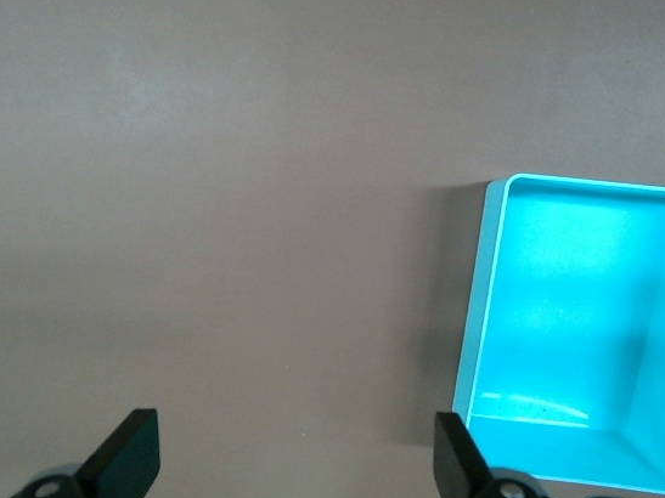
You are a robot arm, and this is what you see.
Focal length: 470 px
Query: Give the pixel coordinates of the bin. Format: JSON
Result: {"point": [482, 309]}
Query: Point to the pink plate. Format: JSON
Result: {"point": null}
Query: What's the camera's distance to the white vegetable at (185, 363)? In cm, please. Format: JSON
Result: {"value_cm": null}
